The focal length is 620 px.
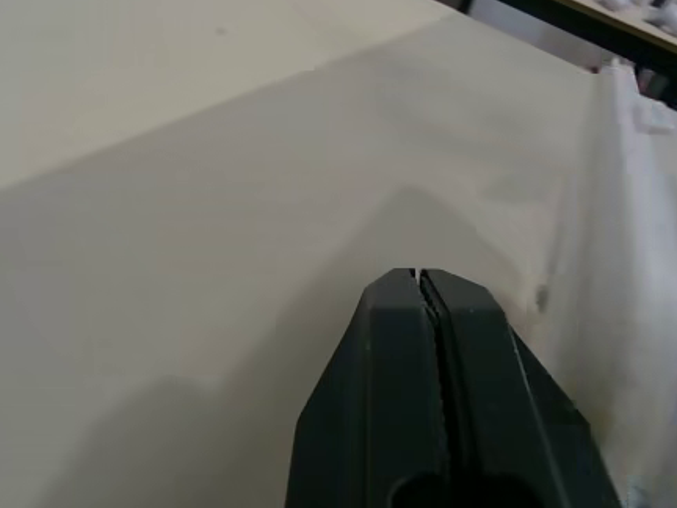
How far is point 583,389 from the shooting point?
0.085 metres

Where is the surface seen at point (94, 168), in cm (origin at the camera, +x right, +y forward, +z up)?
(-8.5, 22.2, 3.0)

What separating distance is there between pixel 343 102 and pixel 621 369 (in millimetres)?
289

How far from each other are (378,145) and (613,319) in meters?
0.241

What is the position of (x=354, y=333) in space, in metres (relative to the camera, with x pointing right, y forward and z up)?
(0.002, 0.075, -0.010)

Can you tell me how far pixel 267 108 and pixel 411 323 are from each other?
0.254 meters

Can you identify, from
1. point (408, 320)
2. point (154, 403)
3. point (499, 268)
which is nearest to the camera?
point (408, 320)

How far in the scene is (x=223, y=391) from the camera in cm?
16.2

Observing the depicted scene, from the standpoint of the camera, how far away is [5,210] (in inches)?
7.44

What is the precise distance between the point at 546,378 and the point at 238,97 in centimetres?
26.8

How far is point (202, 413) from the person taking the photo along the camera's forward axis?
0.505ft

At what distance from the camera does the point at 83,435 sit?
5.43 inches

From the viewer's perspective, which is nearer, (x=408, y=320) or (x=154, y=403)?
(x=408, y=320)

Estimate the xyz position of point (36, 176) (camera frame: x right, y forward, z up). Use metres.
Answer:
(-0.099, 0.208, 0.025)

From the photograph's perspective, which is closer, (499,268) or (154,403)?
(154,403)

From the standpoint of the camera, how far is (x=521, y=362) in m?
0.067

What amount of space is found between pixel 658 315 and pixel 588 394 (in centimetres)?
1.5

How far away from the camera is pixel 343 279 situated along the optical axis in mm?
220

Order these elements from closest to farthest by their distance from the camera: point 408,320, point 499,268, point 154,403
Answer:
point 408,320 < point 154,403 < point 499,268

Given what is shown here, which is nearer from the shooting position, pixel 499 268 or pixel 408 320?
pixel 408 320

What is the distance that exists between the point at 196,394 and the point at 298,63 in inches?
10.39

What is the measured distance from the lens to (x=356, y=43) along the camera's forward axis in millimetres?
444

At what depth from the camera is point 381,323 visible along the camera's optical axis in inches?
2.86
